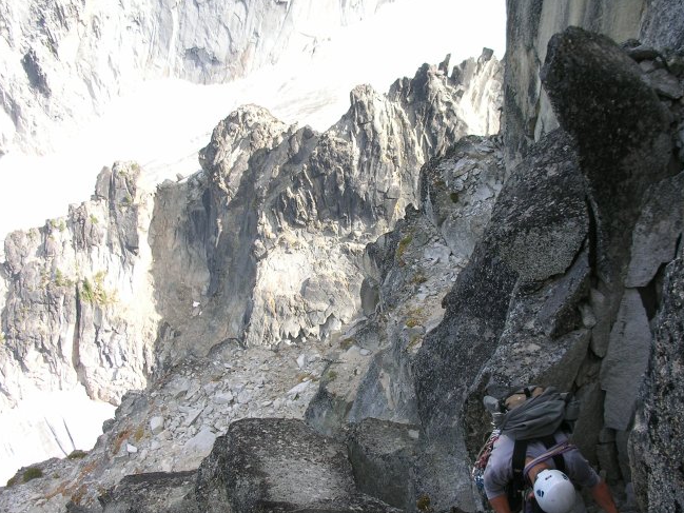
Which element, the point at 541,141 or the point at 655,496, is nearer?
the point at 655,496

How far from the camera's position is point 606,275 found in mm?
8196

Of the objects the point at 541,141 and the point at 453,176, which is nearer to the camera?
the point at 541,141

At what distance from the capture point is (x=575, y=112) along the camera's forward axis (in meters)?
8.05

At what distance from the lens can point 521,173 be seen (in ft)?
33.7

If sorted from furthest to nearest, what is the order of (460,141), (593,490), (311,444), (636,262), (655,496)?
(460,141) > (311,444) > (636,262) > (593,490) > (655,496)

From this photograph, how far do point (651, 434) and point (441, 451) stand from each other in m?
6.00

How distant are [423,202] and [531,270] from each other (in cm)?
1303

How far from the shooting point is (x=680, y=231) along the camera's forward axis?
7.68 m

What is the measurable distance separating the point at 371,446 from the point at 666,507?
778 cm

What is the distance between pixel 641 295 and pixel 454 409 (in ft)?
13.1

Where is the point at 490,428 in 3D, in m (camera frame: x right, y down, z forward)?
(1.82, 2.11, 8.87)

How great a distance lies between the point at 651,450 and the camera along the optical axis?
17.5 feet

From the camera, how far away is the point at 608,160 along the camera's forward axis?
26.3 ft

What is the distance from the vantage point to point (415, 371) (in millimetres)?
12498

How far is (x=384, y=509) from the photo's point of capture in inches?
429

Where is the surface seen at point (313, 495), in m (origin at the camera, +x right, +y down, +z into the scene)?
(-0.44, 3.68, 11.12)

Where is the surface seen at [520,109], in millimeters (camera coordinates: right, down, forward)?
(4217, -3489, 17354)

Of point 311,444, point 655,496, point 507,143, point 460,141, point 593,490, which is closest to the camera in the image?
point 655,496

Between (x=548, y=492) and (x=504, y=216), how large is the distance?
496 centimetres

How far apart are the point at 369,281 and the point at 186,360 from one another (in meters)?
8.14

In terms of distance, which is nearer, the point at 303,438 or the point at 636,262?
the point at 636,262

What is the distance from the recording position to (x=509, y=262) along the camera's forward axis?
31.6 ft
